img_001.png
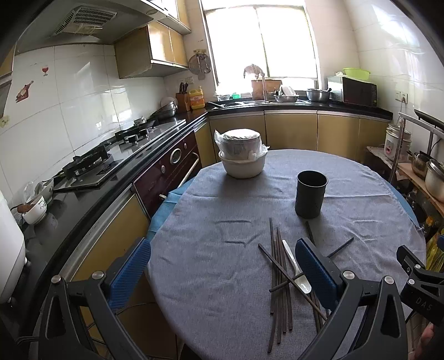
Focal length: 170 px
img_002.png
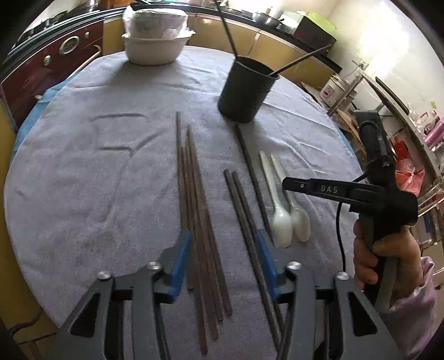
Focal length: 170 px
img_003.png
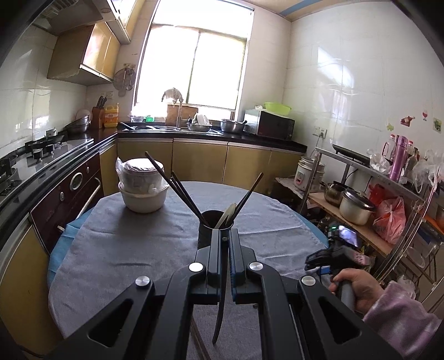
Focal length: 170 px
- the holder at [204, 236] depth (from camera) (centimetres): 38.0
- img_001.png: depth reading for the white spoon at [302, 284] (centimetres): 26.4
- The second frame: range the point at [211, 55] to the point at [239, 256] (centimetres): 61.2
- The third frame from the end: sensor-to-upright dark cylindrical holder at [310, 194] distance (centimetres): 36.6
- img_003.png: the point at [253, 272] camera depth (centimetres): 7.3
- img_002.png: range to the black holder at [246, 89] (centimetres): 23.0
